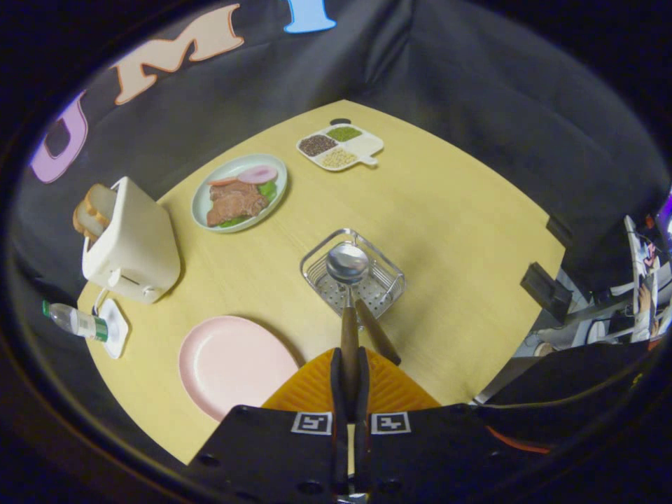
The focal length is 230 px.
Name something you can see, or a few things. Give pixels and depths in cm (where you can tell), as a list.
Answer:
- wire cutlery holder (323, 261)
- pink plate (235, 365): 26.6 cm
- small bottle (75, 322)
- cream toaster (135, 244)

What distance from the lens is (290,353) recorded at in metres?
0.269

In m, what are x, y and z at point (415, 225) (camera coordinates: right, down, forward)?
(0.132, -0.053, 0.365)

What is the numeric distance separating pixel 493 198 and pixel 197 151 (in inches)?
31.29

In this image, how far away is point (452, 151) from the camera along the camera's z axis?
46.4cm

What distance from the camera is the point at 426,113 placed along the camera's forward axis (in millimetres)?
561

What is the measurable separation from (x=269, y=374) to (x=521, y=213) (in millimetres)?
574

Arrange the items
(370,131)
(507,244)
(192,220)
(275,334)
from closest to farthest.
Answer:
(275,334) < (507,244) < (192,220) < (370,131)

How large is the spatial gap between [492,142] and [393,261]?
49.8cm

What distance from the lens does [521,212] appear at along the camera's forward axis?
0.363m

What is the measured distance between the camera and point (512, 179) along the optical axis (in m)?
0.455

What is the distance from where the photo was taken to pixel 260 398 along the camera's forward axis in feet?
0.795

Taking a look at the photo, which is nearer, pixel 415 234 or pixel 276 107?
pixel 415 234

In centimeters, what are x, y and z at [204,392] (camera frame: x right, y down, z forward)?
(-20.6, 23.6, 23.8)

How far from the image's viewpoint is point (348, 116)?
22.51 inches

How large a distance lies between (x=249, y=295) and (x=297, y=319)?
87 mm

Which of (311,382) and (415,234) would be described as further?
(415,234)

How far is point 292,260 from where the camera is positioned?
35.1 centimetres
